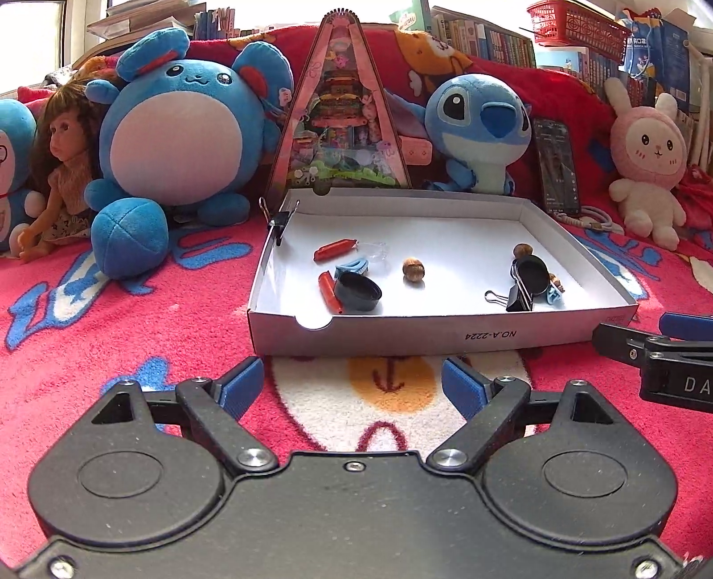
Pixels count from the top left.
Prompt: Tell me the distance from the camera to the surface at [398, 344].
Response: 19.5cm or so.

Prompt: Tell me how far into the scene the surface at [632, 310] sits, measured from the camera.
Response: 20.1cm.

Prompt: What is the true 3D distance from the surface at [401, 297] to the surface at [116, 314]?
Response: It comes to 23.1cm.

